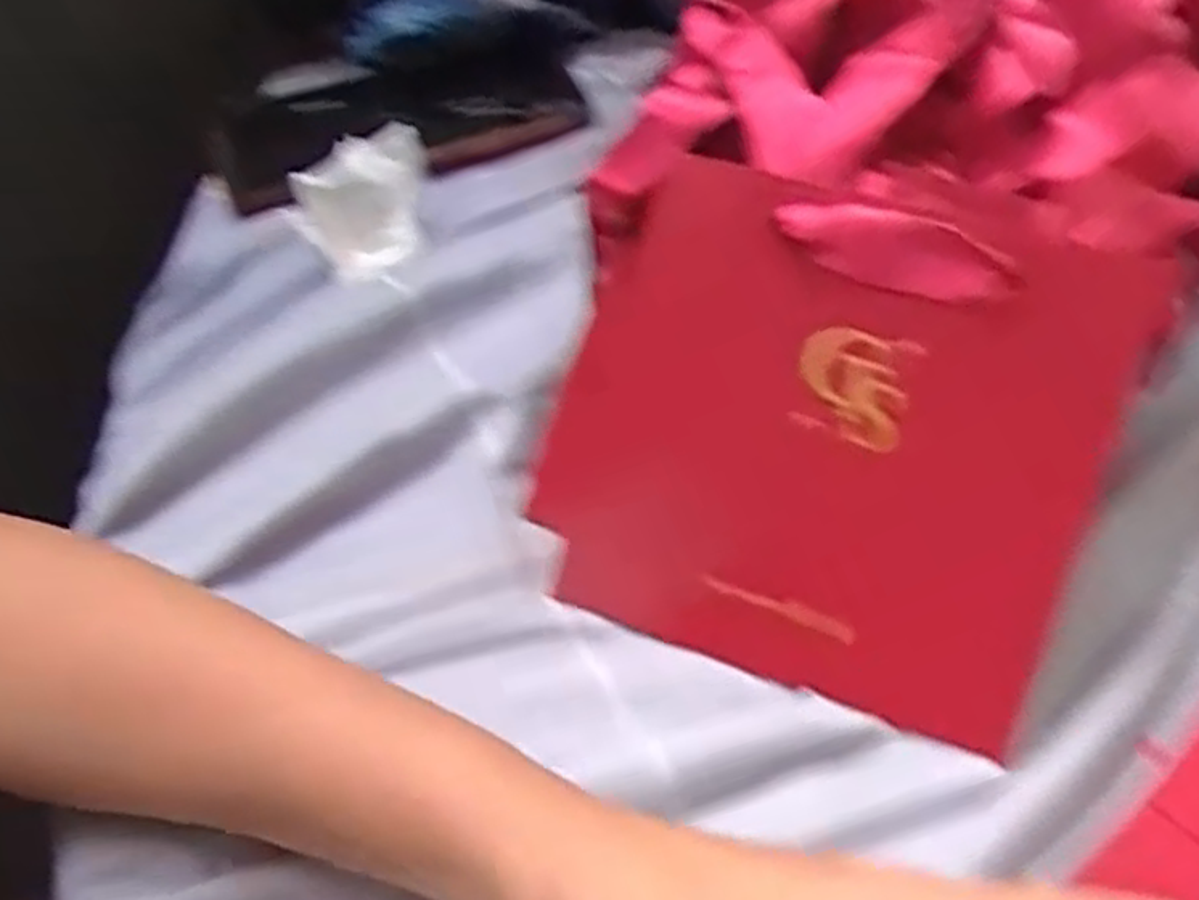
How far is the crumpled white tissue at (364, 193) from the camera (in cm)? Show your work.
Opposite edges: (355, 137), (355, 283)
Physical span ≈ 5.7 cm
Span in the image = 283 - 137 = 146 px
Focal length ≈ 1090 px
Depth = focal length × physical span / span in the image = 1090 × 5.7 / 146 = 42.6 cm
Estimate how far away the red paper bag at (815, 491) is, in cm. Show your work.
Opposite edges: (586, 332), (1089, 512)
Physical span ≈ 15.5 cm
Span in the image = √((1089 - 586)² + (512 - 332)²) = 534 px
Depth = focal length × physical span / span in the image = 1090 × 15.5 / 534 = 31.6 cm
